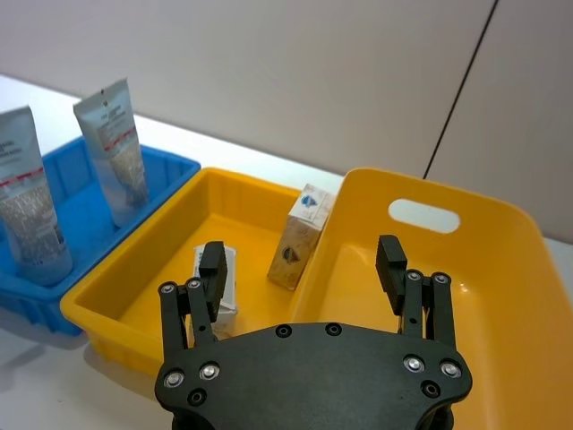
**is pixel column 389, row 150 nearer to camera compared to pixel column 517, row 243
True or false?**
false

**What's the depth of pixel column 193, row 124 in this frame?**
651 mm

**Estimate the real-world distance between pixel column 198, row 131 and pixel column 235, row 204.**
273 mm

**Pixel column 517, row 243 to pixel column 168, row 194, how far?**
375 mm

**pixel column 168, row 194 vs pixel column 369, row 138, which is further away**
pixel column 369, row 138

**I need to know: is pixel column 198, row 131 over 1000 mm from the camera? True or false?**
false

